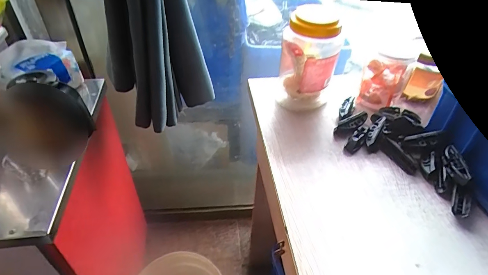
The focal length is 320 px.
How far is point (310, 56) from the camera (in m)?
0.508
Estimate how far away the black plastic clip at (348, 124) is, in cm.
54.0
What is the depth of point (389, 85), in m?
0.549
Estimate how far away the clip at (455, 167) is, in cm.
45.2
